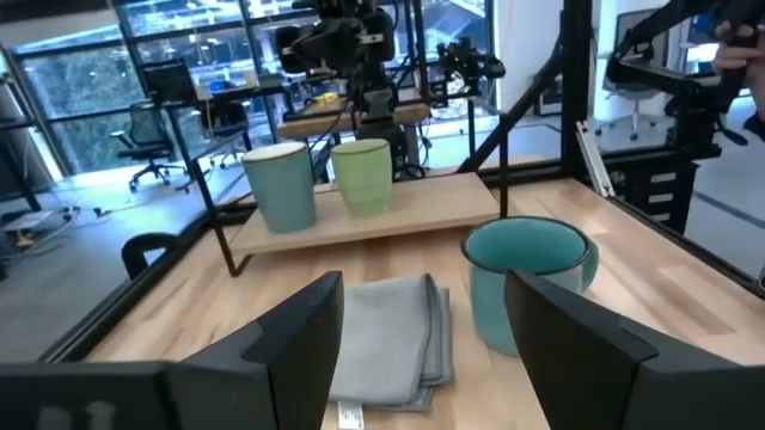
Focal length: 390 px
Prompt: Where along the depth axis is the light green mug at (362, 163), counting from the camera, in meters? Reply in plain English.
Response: The z-distance from the camera to the light green mug at (362, 163) is 0.547m.

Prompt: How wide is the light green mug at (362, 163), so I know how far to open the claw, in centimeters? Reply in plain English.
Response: The light green mug at (362, 163) has a width of 7.9cm.

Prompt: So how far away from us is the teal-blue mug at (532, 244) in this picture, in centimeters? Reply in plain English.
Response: The estimated depth of the teal-blue mug at (532, 244) from the camera is 38.8cm.

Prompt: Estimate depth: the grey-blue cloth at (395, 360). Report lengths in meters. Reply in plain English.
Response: In camera coordinates, the grey-blue cloth at (395, 360) has a depth of 0.353m.

